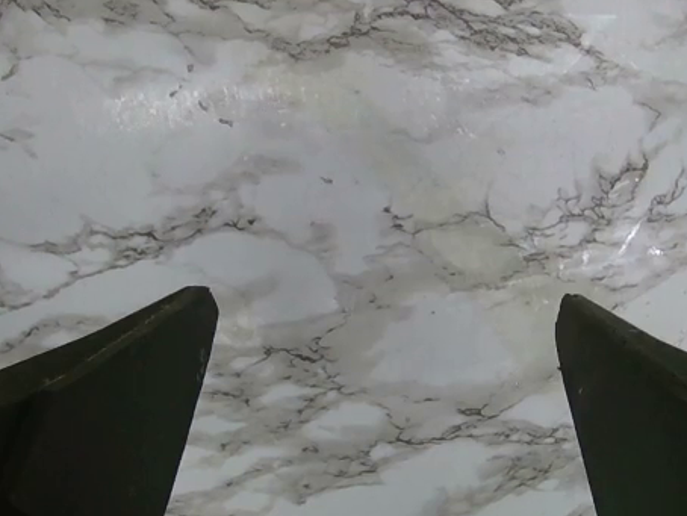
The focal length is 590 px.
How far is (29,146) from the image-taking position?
273mm

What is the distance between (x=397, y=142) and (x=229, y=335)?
12.6cm

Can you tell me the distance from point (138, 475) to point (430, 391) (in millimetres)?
224

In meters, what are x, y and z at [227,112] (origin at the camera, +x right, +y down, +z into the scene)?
(-0.053, -0.067, 0.279)

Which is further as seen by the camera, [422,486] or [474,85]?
[422,486]

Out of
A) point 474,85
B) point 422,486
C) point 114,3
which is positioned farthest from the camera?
point 422,486

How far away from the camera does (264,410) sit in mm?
312

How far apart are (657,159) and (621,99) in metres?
0.04

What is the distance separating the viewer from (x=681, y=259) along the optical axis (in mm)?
322

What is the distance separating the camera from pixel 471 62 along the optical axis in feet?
0.94

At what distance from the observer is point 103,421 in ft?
0.34

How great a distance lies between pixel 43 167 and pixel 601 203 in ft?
0.90

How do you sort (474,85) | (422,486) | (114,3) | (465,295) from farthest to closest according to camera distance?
(422,486)
(465,295)
(474,85)
(114,3)

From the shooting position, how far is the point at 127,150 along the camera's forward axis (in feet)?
0.91

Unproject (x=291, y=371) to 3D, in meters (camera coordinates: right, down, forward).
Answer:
(-0.026, 0.058, 0.309)

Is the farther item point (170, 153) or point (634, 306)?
point (634, 306)

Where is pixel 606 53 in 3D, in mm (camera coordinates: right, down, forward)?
(137, -107, 292)

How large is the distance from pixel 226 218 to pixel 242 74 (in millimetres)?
68

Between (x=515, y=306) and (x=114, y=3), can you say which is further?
(x=515, y=306)

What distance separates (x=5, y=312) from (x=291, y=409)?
0.462ft

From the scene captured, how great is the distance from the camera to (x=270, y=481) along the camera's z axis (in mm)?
320

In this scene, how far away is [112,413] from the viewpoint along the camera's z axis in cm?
10.6

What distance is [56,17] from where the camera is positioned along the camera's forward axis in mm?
263
